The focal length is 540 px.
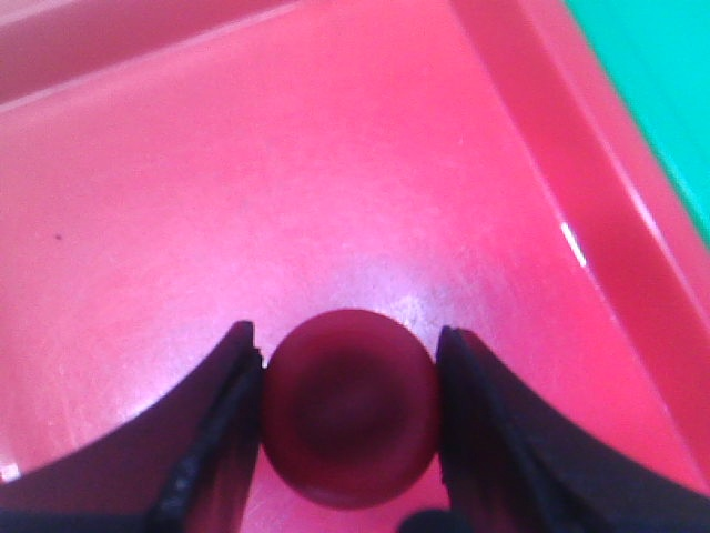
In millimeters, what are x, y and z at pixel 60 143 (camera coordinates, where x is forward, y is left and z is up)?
(205, 110, 37)

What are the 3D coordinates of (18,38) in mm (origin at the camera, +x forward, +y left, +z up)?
(187, 115, 69)

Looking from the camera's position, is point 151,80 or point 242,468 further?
point 151,80

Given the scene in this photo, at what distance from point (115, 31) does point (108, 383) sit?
0.411ft

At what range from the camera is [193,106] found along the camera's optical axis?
8.28 inches

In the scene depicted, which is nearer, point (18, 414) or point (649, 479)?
point (649, 479)

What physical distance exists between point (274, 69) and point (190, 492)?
180 mm

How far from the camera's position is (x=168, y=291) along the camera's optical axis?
0.639ft

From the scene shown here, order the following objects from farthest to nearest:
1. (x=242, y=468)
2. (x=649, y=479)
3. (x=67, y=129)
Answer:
(x=67, y=129)
(x=242, y=468)
(x=649, y=479)

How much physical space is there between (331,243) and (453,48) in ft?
0.309

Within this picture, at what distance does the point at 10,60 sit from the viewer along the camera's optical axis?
193 millimetres

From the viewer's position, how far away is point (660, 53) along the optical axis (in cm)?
20.9

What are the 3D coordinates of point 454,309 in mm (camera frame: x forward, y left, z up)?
(198, -36, -24)

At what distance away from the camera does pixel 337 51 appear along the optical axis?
0.715 feet

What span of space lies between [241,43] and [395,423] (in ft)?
0.544

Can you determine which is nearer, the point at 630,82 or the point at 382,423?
the point at 382,423

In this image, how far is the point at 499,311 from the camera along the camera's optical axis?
0.198 m

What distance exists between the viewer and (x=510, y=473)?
79 mm

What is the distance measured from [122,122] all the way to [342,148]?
8.4cm

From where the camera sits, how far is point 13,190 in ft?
0.655

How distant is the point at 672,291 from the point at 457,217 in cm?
7.4

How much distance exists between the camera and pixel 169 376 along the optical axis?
188 millimetres

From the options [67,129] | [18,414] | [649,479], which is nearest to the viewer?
[649,479]
